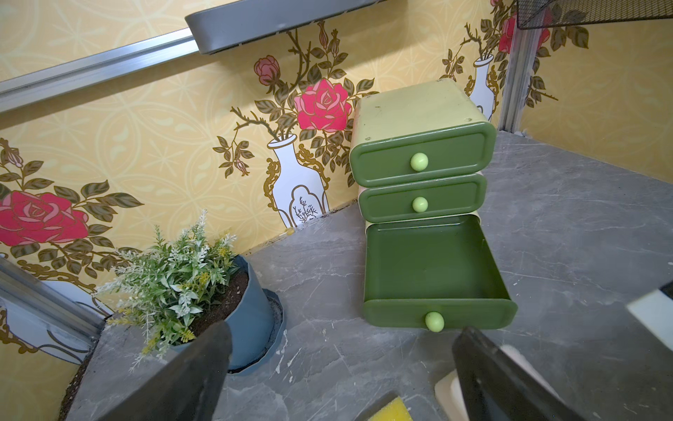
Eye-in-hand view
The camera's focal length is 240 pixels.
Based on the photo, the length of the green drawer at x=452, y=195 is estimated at 186 mm.
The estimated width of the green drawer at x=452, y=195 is 58 mm.
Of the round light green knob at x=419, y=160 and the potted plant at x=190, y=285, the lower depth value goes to the potted plant.
